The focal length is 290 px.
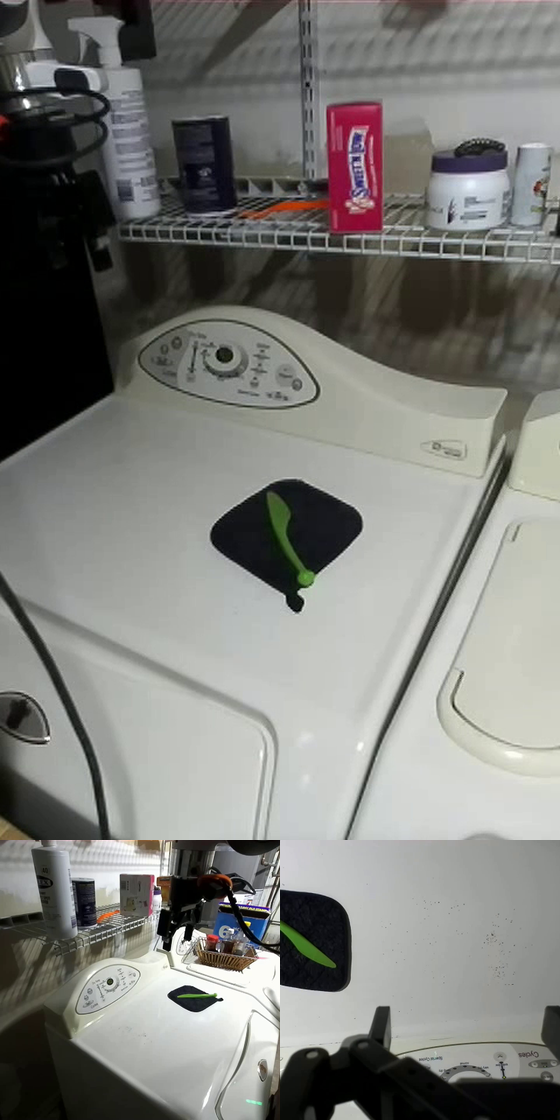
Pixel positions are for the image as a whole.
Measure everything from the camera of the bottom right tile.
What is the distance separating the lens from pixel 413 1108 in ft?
0.272

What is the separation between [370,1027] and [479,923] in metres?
0.280

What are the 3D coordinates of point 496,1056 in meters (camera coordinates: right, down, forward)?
(0.128, 0.129, 0.479)

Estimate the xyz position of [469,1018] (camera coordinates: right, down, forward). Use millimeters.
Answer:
(90, 70, 522)

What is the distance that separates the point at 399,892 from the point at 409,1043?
0.895 feet

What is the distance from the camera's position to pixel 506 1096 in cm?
9.0

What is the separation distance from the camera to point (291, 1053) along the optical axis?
570mm

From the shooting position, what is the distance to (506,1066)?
46.5 cm

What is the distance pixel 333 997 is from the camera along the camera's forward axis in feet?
1.744

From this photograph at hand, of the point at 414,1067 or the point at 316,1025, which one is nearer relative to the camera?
the point at 414,1067

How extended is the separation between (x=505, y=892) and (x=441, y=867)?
0.335 ft

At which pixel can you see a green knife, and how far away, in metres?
[295,937], 0.470 metres

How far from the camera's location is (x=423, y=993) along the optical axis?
51.2 centimetres

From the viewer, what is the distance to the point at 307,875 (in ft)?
1.460

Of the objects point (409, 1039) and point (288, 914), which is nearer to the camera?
point (288, 914)

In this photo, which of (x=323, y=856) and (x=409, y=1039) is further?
(x=409, y=1039)

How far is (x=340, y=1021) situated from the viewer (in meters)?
0.552

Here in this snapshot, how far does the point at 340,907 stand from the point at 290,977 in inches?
6.34
